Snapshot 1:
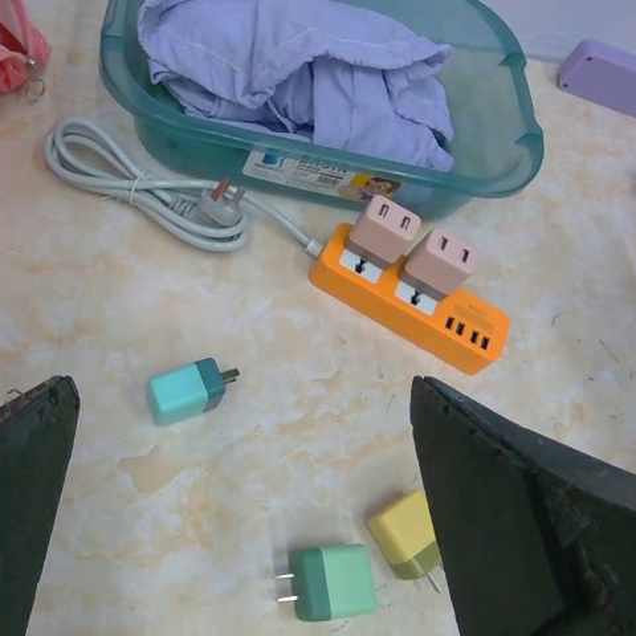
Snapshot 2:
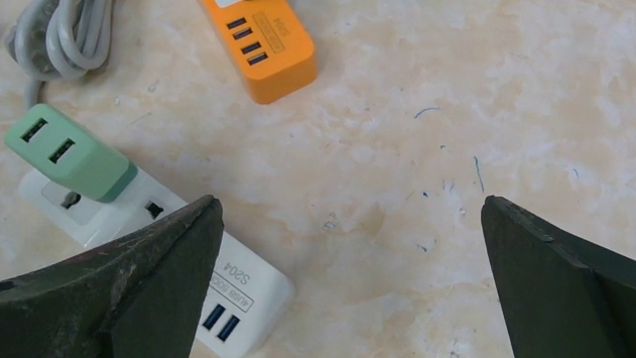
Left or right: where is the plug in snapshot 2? Left
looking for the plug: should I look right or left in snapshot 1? Left
